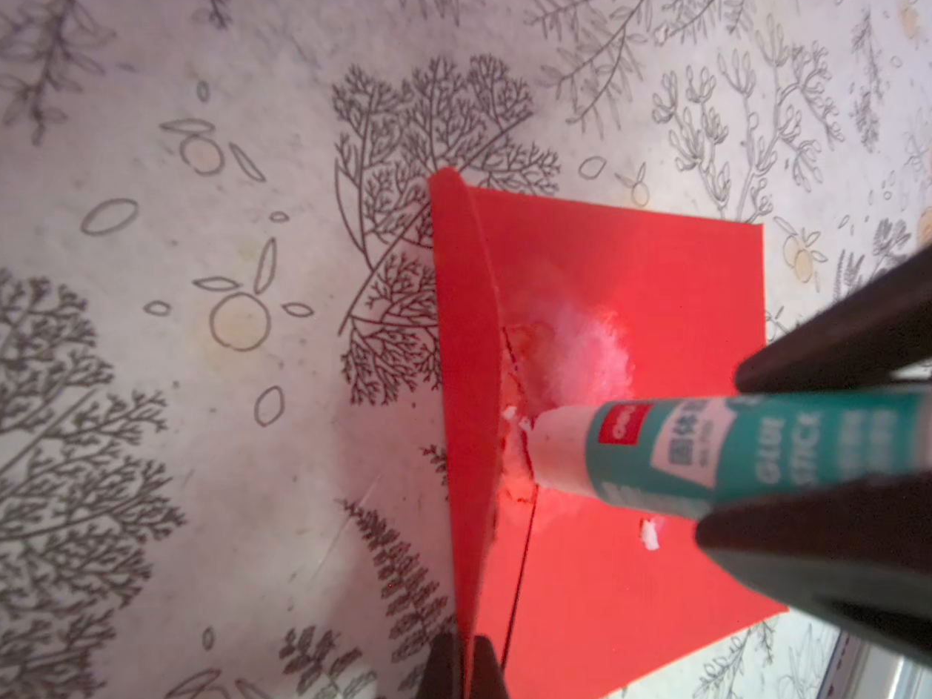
1. To bring the camera into contact with one of the glue stick at 668,456 or the square red paper envelope at 590,608, which needs more travel?
Options: the glue stick | the square red paper envelope
the square red paper envelope
2. Which side edge of the image is the glue stick at 668,456 close to, left or right?
Options: left | right
right
